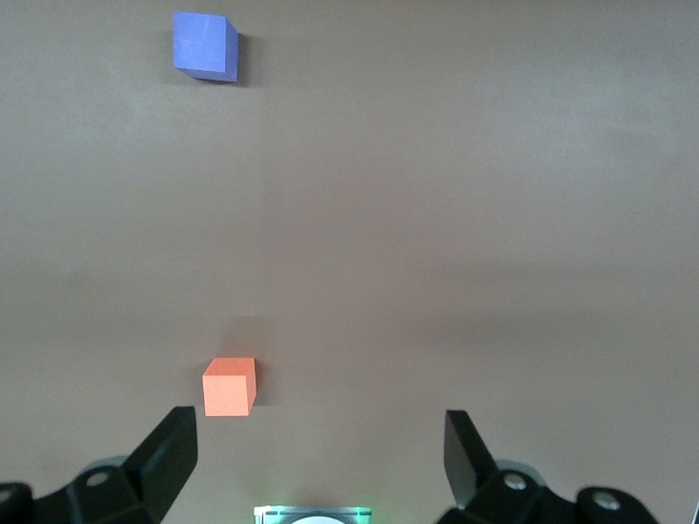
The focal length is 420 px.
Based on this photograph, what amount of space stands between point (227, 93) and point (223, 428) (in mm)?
500

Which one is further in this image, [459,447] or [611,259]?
[611,259]

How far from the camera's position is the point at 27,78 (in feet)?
1.77

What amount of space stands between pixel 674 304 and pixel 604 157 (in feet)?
0.85

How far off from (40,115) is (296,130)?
33.5 centimetres

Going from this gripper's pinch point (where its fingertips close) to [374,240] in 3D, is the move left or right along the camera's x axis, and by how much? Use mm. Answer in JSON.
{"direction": "right", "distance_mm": 42}

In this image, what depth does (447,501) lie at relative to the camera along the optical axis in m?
0.71

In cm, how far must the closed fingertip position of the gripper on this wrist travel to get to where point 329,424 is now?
54.4

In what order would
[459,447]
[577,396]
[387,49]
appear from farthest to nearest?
[577,396] > [387,49] > [459,447]

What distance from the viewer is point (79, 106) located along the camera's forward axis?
549 millimetres

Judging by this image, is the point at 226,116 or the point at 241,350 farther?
the point at 241,350

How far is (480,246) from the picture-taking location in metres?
0.61

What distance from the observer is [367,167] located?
58.1cm

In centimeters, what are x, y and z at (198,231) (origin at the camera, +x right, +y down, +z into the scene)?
(-21.6, -4.5, 59.2)

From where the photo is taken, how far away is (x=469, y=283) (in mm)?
625

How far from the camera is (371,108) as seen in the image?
1.849 feet

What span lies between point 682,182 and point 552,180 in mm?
192

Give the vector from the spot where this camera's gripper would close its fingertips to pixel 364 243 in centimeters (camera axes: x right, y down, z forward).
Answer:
(2.8, -8.8, 44.1)

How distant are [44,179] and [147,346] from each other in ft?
0.89

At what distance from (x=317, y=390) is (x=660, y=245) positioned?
560 mm

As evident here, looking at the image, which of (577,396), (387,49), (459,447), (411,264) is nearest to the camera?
(459,447)

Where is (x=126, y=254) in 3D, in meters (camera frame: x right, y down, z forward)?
(-0.321, -0.012, 0.596)

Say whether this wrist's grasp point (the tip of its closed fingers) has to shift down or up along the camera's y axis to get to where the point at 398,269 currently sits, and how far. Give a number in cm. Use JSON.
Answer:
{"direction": "up", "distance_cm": 5.2}

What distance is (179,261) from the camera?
60.1 centimetres

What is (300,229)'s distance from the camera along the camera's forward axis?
597mm

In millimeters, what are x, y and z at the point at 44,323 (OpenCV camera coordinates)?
(-452, 88, 615)

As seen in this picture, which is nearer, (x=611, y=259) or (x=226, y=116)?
(x=226, y=116)
